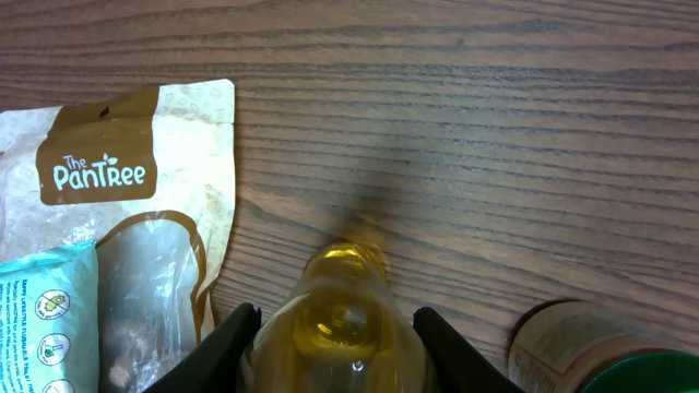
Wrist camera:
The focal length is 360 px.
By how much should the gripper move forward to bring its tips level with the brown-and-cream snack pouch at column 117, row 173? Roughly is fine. about 4 in
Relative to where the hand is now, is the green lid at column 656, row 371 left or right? right
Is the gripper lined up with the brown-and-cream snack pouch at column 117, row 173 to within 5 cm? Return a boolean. false
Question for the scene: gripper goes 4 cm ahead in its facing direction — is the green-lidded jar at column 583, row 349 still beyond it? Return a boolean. false
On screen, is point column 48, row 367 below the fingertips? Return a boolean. true
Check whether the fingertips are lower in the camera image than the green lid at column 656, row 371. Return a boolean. false
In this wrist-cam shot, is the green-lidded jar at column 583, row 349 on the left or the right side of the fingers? right
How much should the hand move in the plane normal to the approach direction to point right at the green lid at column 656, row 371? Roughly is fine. 4 in right, 1 in down
